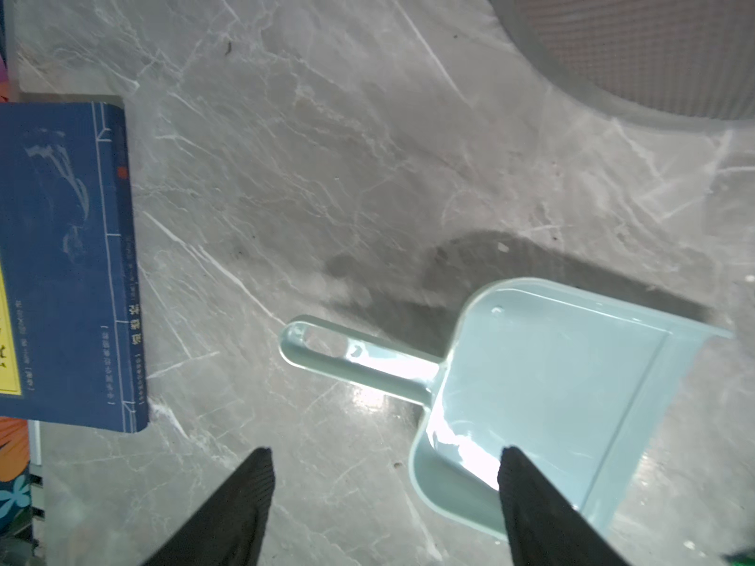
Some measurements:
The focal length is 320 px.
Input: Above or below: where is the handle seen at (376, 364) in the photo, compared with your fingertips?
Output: above
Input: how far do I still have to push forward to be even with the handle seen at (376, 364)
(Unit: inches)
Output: 3.0 in
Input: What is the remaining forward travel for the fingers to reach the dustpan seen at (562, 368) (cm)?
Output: 6.4 cm
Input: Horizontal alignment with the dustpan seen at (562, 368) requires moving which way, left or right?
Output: right
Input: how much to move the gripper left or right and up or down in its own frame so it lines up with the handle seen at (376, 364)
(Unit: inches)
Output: left 0.2 in; down 1.0 in
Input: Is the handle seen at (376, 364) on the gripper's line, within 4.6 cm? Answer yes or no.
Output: yes
